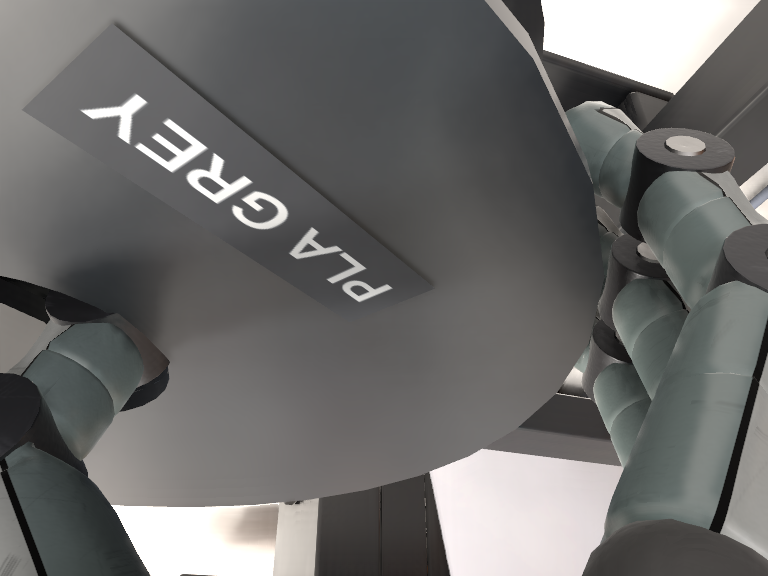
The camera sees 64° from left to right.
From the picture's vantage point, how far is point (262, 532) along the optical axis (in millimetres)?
1494

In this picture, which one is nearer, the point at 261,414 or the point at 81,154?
the point at 81,154

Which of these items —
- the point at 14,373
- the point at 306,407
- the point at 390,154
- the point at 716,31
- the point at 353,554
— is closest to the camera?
the point at 390,154

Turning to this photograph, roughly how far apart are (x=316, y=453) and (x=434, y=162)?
99 mm

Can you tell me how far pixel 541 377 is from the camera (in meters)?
0.113

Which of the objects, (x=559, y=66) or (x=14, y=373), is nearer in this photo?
(x=14, y=373)

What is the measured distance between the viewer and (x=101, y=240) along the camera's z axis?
0.081 meters

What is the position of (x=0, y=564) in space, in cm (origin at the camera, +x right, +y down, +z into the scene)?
(-3.9, 2.8, 6.3)

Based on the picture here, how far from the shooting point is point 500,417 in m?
0.129

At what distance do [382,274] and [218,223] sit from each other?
23 mm

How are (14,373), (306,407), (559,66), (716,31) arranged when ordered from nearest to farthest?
(14,373), (306,407), (559,66), (716,31)

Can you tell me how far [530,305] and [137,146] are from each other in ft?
0.191

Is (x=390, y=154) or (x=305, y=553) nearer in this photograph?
(x=390, y=154)

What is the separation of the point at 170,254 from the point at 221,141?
0.93 inches

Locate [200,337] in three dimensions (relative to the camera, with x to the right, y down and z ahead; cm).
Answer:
(-3.0, 0.8, 10.2)

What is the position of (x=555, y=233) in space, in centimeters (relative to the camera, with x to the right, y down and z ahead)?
(2.2, -0.7, 7.9)

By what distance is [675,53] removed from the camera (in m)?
0.392

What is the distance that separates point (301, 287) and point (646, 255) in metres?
0.057

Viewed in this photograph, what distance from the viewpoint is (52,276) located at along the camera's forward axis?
0.088 meters

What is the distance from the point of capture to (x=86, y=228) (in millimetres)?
79

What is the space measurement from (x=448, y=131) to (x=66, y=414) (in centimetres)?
6.5

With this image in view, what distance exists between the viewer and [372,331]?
3.93 inches

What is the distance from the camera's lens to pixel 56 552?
2.53 inches
